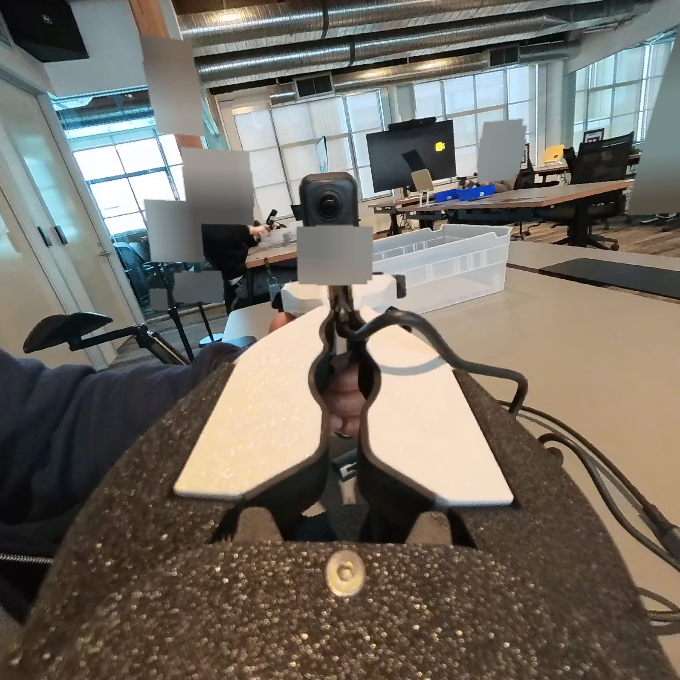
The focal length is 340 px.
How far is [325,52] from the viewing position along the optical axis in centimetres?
454.0

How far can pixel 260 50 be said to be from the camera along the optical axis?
4.391 m

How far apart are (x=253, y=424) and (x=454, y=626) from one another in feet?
0.166

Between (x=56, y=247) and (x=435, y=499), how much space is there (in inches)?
141.92

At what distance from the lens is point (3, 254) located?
7.489 ft

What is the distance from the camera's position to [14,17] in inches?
113.51

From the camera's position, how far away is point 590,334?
387 mm

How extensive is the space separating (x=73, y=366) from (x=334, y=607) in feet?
1.326

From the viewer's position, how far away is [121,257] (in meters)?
4.423

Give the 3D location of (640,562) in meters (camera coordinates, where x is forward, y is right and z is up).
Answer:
(0.174, 0.150, -0.112)

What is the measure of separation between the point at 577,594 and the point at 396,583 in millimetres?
29

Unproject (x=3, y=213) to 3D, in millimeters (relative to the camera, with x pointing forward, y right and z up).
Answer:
(2380, -2342, 878)

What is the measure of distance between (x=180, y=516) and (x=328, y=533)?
0.622 feet

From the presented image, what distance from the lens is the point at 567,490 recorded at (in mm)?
67

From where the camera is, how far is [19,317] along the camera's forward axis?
7.438ft

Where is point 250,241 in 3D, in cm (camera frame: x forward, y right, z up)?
(218.4, -57.3, 62.8)

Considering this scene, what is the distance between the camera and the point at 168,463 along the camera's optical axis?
69 mm
